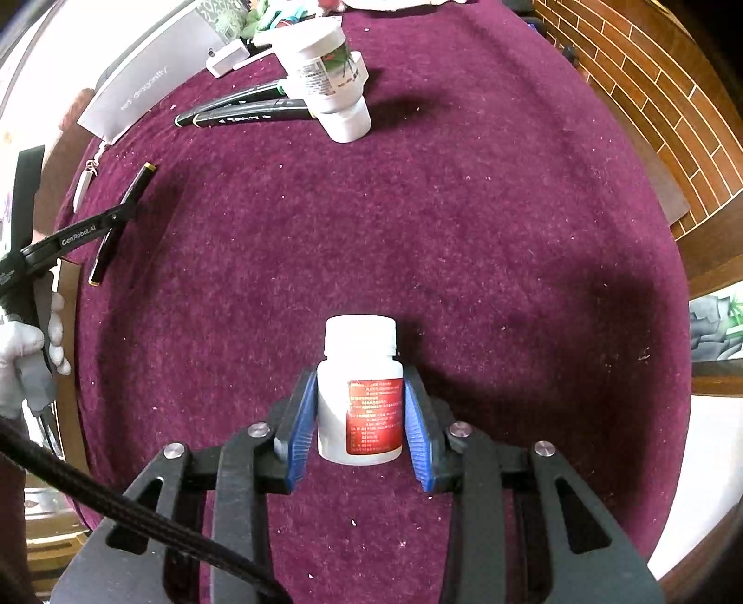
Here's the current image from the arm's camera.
Q: How much jaw opening does the white bottle at pixel [360, 380] require?
A: 0.032m.
Q: Between the red label at pixel [375, 411] and the white bottle at pixel [360, 380], what's the distance?
A: 0.013m.
